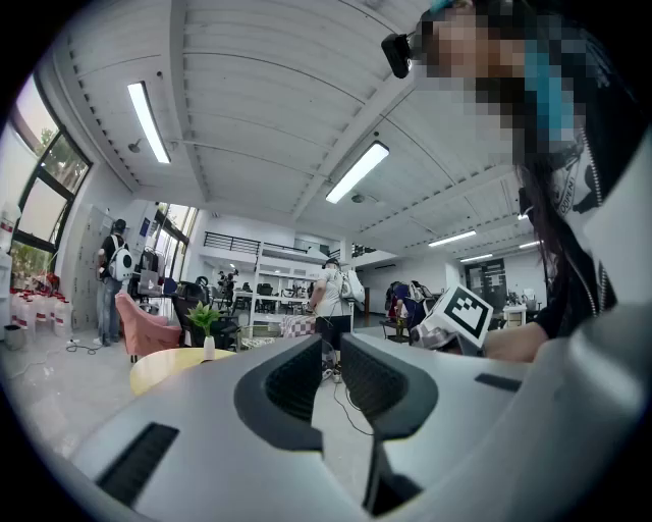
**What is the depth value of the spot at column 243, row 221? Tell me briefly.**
Depth: 7.59 meters.

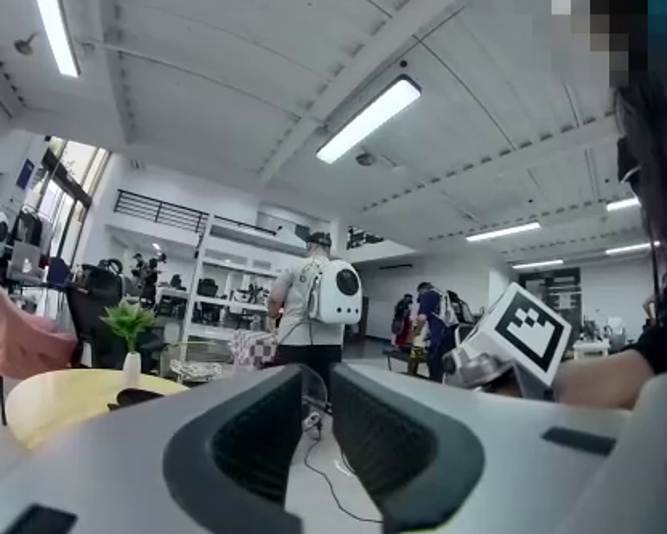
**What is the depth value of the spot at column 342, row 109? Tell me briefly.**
Depth: 2.00 meters.

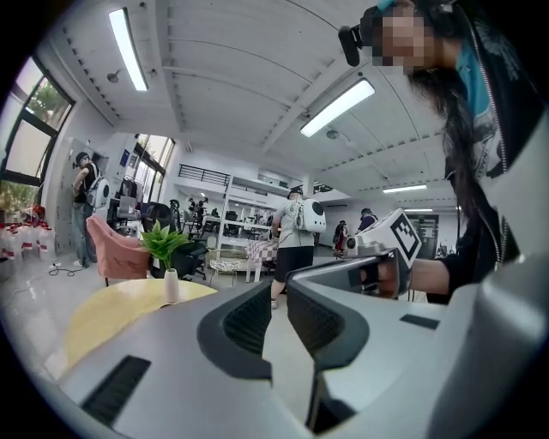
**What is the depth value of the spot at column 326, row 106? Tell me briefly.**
Depth: 1.20 meters.

